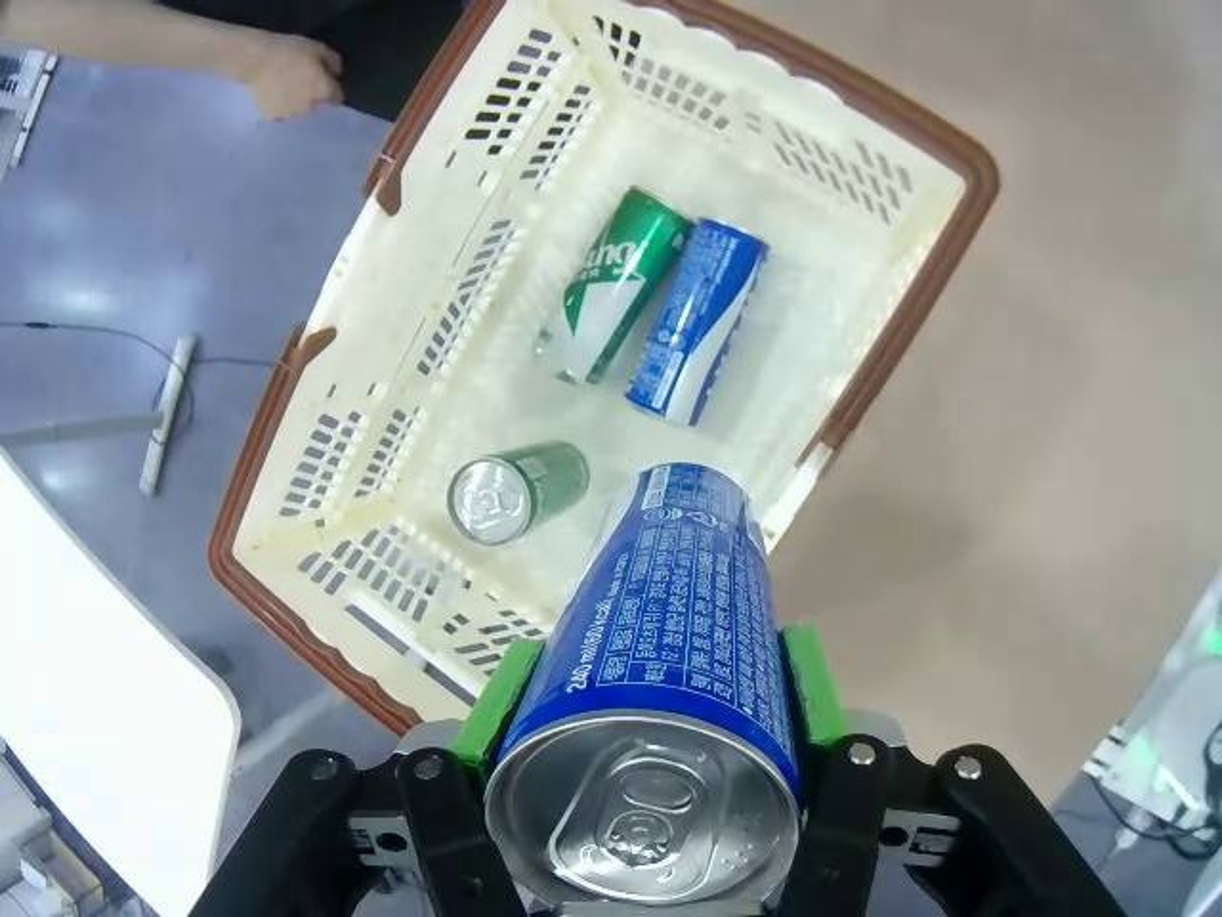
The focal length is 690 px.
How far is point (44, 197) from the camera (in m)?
1.776
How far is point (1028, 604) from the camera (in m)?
0.438
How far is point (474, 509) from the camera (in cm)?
38.6
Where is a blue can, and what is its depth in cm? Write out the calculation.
Position in the image: (699, 318)
Edges: (657, 414), (734, 228)
Span in the image = sqrt((734 - 657)^2 + (414 - 228)^2) = 201 px
Real span: about 12.6 cm
Depth = focal length * real span / span in the image = 690 * 12.6 / 201 = 43.3 cm
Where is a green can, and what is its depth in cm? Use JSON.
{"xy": [615, 283], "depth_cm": 43.0}
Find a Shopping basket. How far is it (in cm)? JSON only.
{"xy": [900, 182], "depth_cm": 30.5}
